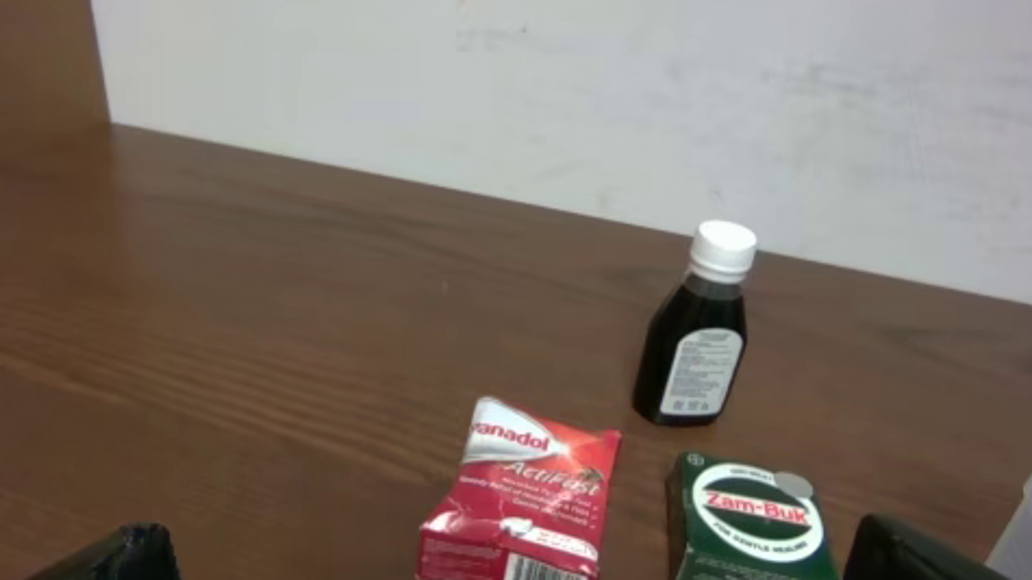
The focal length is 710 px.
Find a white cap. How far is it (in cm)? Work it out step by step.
Pixel: (724, 242)
Edge pixels: (715, 281), (730, 222)
Size in pixels = √((730 − 715)² + (281 − 222)²) = 61 px
Physical size ≈ 3.0 cm
Depth = focal length × physical size ÷ size in pixels = 710 × 3.0 ÷ 61 = 34.9 cm
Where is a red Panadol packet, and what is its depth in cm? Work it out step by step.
Pixel: (513, 528)
Edge pixels: (452, 489), (603, 529)
Size in pixels = √((603 − 452)² + (529 − 489)²) = 156 px
Physical size ≈ 6.1 cm
Depth = focal length × physical size ÷ size in pixels = 710 × 6.1 ÷ 156 = 27.8 cm
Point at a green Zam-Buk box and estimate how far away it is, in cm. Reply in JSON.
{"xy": [748, 544], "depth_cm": 28.7}
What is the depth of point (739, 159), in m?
0.565
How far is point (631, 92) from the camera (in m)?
0.562
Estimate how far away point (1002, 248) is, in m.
0.546
